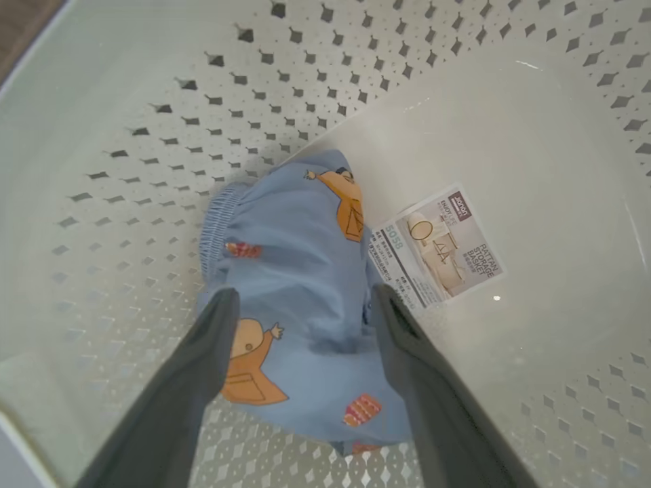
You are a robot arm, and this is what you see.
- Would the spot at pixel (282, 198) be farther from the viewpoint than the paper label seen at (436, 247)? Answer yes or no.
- No
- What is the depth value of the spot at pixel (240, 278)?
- Estimated at 14 cm.
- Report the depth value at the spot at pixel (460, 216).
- Somewhere near 17 cm.
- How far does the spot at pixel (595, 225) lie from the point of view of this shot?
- Roughly 16 cm from the viewpoint.
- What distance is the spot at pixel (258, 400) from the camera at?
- Roughly 14 cm from the viewpoint.
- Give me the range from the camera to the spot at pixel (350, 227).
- Roughly 15 cm from the viewpoint.
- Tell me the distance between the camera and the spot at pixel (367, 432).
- 14 cm, roughly.
